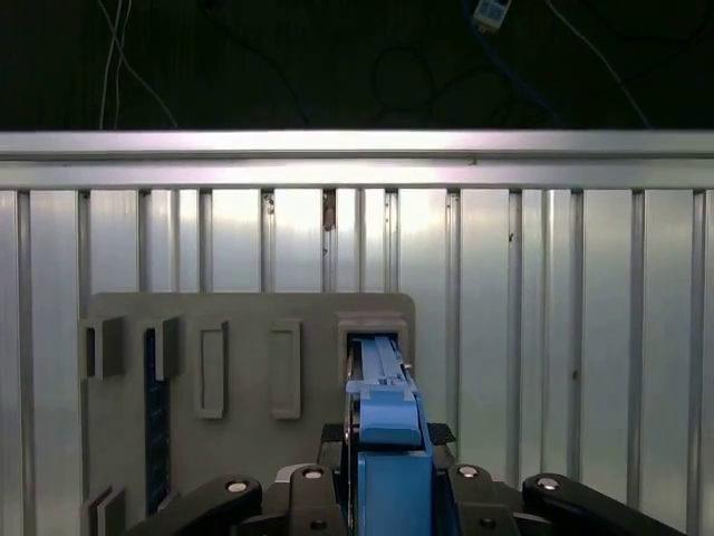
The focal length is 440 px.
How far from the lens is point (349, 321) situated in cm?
25.6

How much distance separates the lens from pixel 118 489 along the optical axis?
276mm

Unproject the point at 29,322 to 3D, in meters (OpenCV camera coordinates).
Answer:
(-0.213, 0.032, 0.287)

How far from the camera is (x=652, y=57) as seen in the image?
42.77 inches

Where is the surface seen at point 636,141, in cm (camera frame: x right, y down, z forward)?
(17.9, -8.3, 27.7)

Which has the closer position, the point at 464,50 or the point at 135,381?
the point at 135,381

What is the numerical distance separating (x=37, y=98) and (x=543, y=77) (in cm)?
126.1

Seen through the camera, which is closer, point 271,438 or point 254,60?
point 271,438

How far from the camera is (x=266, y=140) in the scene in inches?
11.10

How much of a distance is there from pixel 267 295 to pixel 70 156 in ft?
0.518

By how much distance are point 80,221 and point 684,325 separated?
0.397 metres

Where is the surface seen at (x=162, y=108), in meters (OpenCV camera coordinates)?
(-0.477, -0.407, 1.091)

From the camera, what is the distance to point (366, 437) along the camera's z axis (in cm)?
12.7

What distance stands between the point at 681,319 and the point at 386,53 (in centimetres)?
98.8

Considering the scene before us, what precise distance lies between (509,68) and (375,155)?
38.53 inches

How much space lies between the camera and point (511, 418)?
0.287 m

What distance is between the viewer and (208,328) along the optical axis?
0.878 ft

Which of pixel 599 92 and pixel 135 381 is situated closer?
pixel 135 381

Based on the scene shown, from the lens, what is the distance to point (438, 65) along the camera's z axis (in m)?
1.081

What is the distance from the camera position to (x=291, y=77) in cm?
108.4

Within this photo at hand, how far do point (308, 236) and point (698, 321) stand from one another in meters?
0.258
